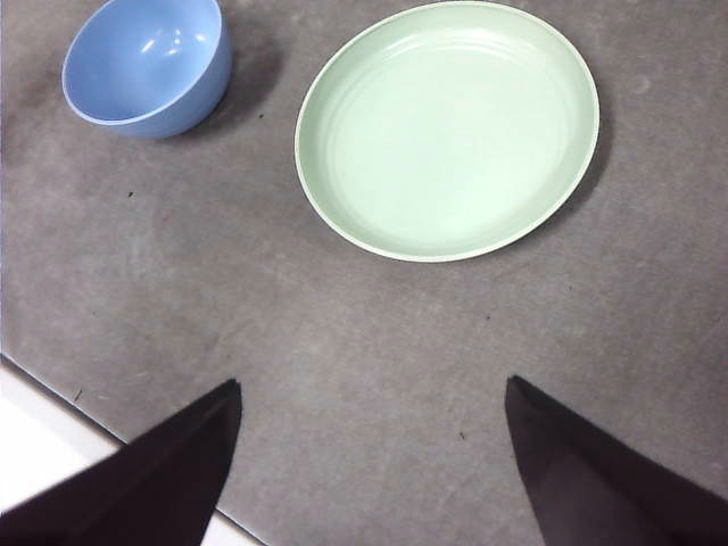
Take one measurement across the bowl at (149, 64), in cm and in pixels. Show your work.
Actual size: about 13.4 cm
Opposite edges: (61, 69), (231, 69)
Apparent size = 231 - 61 = 170 px
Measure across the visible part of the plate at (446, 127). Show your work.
Actual size: about 20.0 cm
Opposite edges: (294, 157), (598, 106)
Apparent size = sqrt((598 - 294)^2 + (157 - 106)^2) = 308 px
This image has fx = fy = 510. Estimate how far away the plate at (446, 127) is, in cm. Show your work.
Depth = focal length * actual size / apparent size = 510 * 20.0 / 308 = 33.1 cm
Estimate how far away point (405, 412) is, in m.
0.307
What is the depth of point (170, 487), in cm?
8.8
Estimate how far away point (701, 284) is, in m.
0.295
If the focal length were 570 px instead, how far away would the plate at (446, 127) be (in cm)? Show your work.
Depth = focal length * actual size / apparent size = 570 * 20.0 / 308 = 37.0 cm
